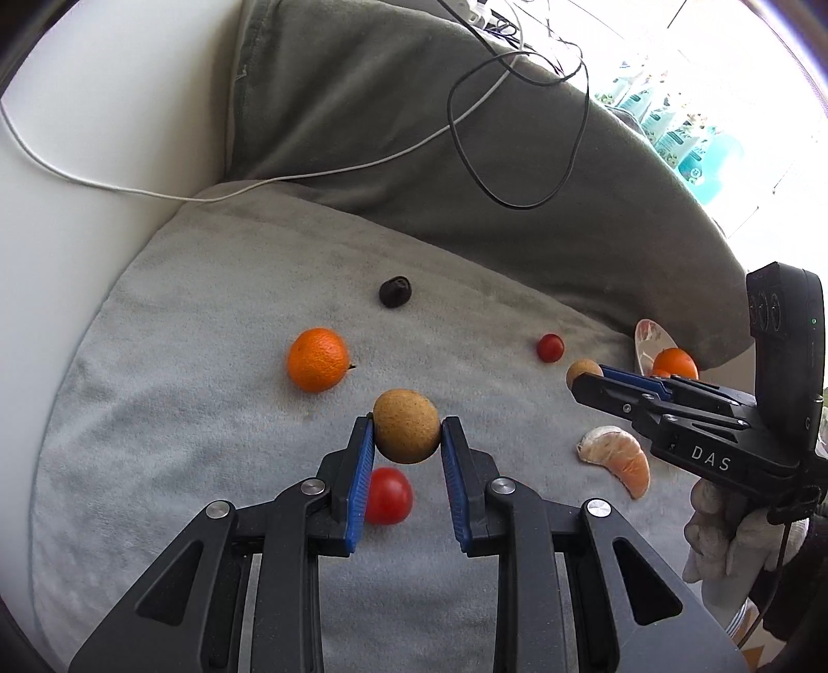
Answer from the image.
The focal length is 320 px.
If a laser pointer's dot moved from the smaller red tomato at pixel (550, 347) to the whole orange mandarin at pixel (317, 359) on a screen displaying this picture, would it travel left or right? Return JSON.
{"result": "left"}

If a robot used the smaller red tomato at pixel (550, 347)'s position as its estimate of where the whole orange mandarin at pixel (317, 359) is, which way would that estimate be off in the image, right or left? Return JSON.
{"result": "right"}

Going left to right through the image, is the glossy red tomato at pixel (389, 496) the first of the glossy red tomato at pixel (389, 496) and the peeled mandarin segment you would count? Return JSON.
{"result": "yes"}

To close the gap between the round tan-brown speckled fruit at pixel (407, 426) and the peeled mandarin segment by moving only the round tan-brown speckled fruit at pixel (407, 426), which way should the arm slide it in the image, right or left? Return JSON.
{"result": "right"}

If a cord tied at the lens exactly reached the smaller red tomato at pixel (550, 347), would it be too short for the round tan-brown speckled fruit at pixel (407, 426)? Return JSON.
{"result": "no"}

